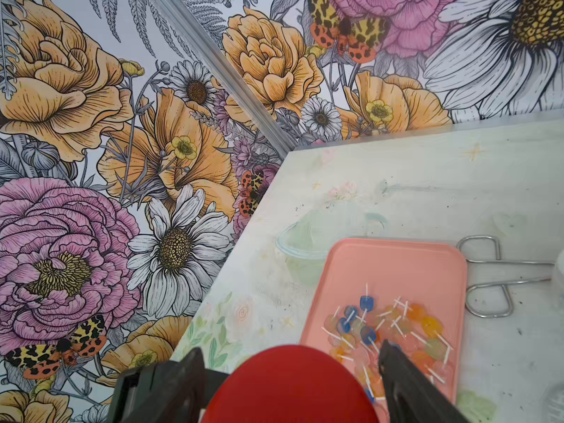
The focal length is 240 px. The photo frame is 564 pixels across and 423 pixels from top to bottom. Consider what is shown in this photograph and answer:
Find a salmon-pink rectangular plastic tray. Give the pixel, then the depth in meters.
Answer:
(390, 243), 0.389 meters

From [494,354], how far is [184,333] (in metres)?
0.699

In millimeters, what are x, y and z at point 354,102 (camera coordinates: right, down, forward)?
(174, -239, 560)

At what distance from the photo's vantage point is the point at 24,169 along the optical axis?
47.6 centimetres

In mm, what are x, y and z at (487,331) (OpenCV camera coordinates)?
(243, 132, 260)

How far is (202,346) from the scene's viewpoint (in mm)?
563

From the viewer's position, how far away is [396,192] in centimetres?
44.6

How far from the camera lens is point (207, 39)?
0.632 m

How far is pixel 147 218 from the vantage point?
0.604 metres

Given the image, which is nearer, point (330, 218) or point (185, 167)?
point (330, 218)

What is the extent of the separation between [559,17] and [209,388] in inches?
20.94

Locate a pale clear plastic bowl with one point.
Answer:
(302, 238)

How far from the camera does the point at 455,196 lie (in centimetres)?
37.0

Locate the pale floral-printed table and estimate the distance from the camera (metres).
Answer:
(475, 175), 0.368 metres

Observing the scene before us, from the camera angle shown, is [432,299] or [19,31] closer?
[432,299]

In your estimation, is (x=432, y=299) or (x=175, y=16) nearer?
(x=432, y=299)

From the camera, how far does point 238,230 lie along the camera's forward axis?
0.763 meters

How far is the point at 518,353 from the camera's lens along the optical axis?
0.774ft

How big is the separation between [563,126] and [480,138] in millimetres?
95

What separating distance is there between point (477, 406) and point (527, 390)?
49mm
